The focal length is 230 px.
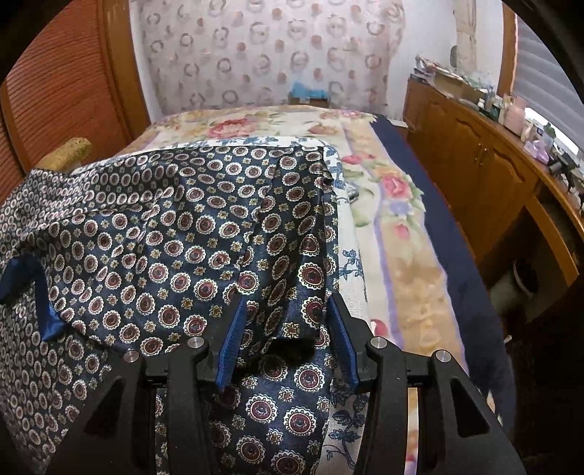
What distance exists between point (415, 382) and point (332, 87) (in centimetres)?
200.1

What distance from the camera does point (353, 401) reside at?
0.298ft

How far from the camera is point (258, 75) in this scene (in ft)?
4.90

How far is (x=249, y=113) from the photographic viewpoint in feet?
3.71

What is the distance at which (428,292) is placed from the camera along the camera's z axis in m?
0.40

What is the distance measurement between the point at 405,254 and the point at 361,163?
0.40 metres

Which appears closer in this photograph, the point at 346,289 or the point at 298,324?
the point at 298,324

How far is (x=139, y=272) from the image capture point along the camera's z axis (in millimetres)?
154

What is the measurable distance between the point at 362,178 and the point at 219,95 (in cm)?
168.6

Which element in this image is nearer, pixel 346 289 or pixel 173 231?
pixel 346 289

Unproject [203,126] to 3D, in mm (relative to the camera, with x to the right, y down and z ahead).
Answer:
(-444, -623, 1046)

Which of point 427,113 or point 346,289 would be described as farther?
point 427,113

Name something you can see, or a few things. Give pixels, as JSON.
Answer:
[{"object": "long brown wooden cabinet", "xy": [475, 154]}]

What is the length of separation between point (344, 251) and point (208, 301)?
10.0 cm

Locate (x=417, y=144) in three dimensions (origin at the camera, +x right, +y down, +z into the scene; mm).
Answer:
(1048, -782, 1454)

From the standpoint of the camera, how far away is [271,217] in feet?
0.57

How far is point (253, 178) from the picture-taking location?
0.22 m

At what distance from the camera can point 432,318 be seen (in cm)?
36.1
